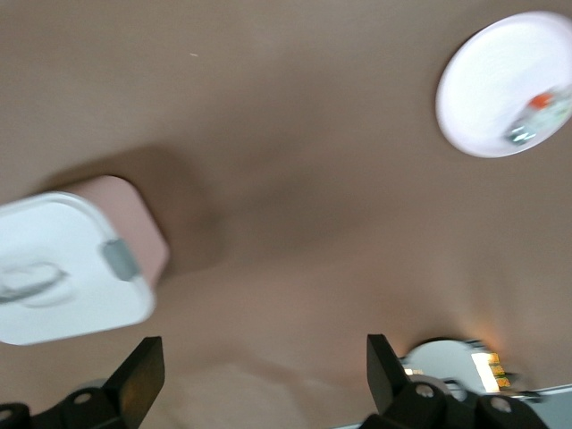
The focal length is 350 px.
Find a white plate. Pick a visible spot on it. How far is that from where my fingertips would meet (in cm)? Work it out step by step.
Where the fingertips would meet: pixel (265, 341), depth ≈ 16.4 cm
White plate: pixel (519, 57), depth ≈ 45.9 cm
Ahead = object depth - fingertip depth = 45.9 - 16.4 = 29.5 cm
Right of the fingertips ≈ 32.1 cm
Down from the fingertips ≈ -27.2 cm
Total distance = √(ahead² + right² + down²) = √(29.5² + 32.1² + (-27.2)²) = 51.4 cm
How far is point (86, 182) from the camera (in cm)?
57.9
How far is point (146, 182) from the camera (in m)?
0.600
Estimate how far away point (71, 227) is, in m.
0.469
